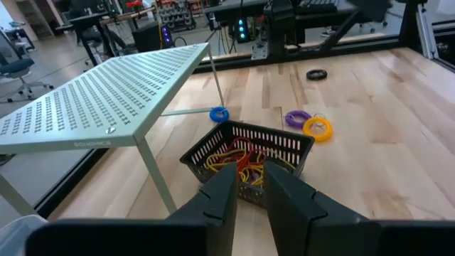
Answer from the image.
Nearest to the fingers out of the purple coil at (296, 114) and the black basket at (291, 145)?
=> The black basket
